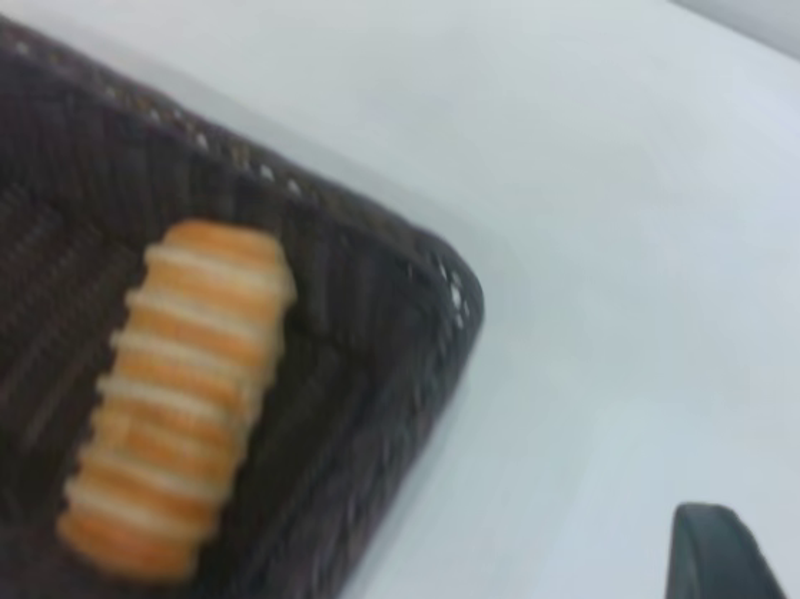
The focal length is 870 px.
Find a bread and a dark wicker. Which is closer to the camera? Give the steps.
Bread: at (198, 346), depth ≈ 33.2 cm
Dark wicker: at (106, 163), depth ≈ 36.5 cm
Compare the depths: 33.2 < 36.5
Answer: bread
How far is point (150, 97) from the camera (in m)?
0.330
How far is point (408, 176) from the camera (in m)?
0.451
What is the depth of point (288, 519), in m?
0.374
